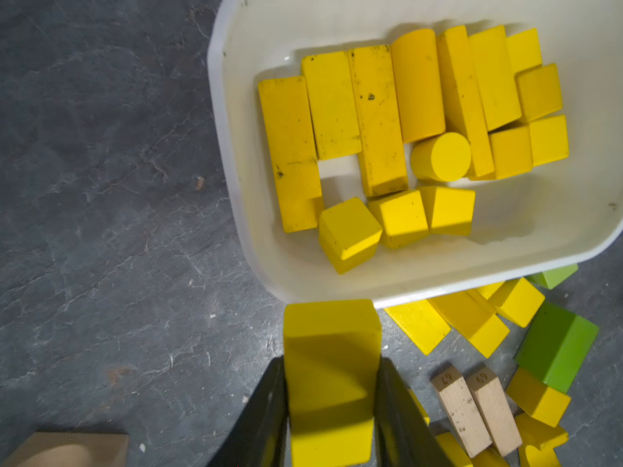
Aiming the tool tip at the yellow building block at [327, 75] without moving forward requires 0.1 centimeters to the left and 9.4 centimeters up.
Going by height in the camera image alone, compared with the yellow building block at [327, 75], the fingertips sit lower.
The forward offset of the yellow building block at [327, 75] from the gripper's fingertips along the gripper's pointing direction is 12.7 centimeters.
